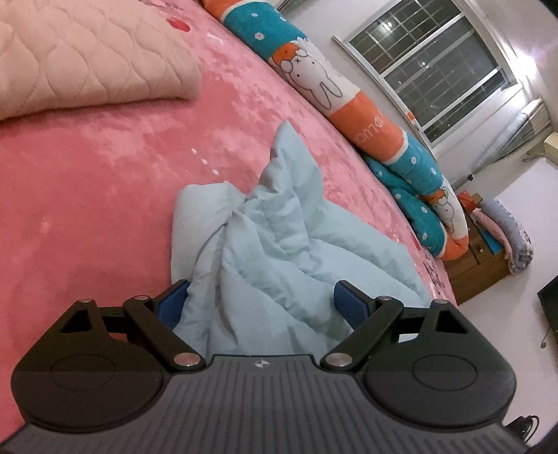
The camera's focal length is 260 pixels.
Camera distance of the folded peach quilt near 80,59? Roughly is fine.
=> 128 millimeters
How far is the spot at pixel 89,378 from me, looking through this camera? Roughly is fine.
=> 43 millimeters
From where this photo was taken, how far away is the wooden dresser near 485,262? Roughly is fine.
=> 1258 millimeters
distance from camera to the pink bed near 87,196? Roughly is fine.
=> 134 millimeters
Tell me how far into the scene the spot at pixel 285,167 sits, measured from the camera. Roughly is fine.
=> 161 millimeters
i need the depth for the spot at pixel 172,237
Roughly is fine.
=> 155 millimeters
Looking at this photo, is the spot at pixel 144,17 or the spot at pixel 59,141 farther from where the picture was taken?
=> The spot at pixel 144,17
